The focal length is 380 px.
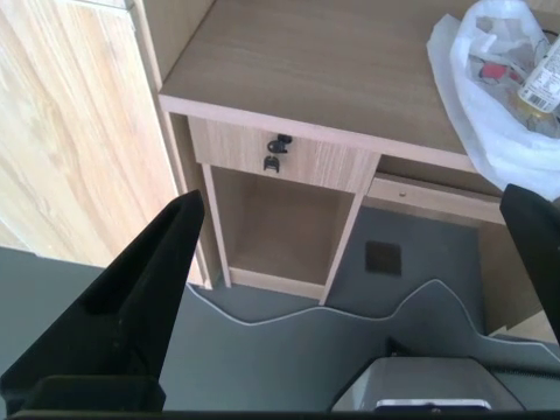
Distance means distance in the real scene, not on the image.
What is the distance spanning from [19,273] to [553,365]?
1.58m

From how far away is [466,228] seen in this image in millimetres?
1275

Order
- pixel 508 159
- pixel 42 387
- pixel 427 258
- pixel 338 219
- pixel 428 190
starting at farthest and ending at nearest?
pixel 427 258 → pixel 338 219 → pixel 428 190 → pixel 508 159 → pixel 42 387

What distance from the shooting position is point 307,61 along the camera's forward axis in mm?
601

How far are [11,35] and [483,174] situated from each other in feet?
2.08

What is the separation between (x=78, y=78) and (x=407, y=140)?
1.490ft

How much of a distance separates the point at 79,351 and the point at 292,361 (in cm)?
102.9

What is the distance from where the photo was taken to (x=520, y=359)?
1035 mm

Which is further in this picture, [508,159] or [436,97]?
[436,97]

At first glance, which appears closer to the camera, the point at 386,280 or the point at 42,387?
the point at 42,387

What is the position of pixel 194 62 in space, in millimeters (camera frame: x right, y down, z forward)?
(-124, -216, 577)

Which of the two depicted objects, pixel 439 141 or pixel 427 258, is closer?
pixel 439 141

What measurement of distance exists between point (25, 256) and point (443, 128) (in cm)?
121.6

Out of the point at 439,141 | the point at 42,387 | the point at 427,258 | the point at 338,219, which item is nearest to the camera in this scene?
the point at 42,387

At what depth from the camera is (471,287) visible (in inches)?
45.18

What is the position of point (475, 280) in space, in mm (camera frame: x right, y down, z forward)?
(627, 228, 1160)

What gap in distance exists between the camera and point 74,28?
1.574 ft

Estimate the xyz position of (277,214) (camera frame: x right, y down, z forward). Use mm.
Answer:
(-4, 15, 1135)

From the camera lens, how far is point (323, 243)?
42.70 inches

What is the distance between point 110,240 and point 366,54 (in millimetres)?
698

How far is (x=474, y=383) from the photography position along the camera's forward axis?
2.564ft

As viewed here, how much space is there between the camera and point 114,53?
1.622 ft

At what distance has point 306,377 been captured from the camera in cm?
100.6
